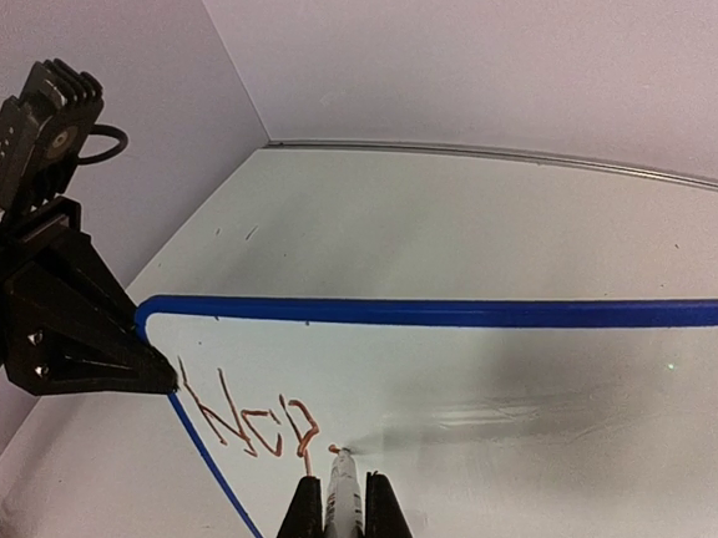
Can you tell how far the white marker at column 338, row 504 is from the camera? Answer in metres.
0.080
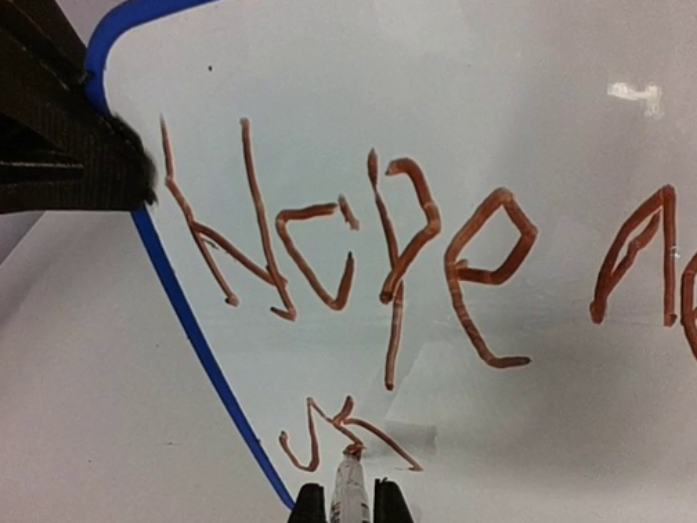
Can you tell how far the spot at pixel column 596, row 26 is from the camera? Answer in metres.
0.058
